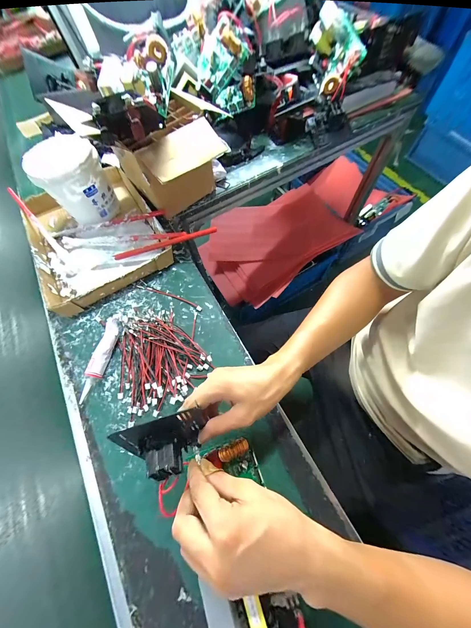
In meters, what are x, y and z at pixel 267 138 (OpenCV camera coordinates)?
(0.080, -0.448, 0.572)

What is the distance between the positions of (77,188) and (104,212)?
72mm

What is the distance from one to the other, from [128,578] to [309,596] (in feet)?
0.751

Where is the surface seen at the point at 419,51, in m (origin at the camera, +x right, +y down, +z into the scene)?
(0.388, -0.553, 0.471)

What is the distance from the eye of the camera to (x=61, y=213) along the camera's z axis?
0.520 metres

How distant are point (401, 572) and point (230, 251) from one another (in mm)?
945

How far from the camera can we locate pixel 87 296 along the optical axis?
40.1 cm

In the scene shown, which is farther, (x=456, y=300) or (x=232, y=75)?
(x=232, y=75)

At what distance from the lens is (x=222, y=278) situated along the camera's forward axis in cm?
97.5

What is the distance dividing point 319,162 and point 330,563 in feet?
2.449

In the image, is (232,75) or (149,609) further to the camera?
(232,75)

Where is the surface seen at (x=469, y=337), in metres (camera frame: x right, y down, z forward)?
(0.240, 0.024, 0.229)

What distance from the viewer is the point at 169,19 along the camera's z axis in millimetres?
861

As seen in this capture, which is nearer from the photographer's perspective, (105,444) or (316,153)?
(105,444)

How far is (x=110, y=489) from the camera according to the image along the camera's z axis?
30.7 cm

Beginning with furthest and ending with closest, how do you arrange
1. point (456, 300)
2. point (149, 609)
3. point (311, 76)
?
point (311, 76) > point (149, 609) > point (456, 300)

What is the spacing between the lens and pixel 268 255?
3.212 feet

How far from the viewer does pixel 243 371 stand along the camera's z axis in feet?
0.918

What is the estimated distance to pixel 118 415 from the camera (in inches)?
13.46

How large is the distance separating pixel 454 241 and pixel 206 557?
36.9cm

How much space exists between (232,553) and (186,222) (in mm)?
555

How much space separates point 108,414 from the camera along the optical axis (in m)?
0.343

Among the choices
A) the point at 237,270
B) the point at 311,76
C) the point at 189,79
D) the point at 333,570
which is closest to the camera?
the point at 333,570
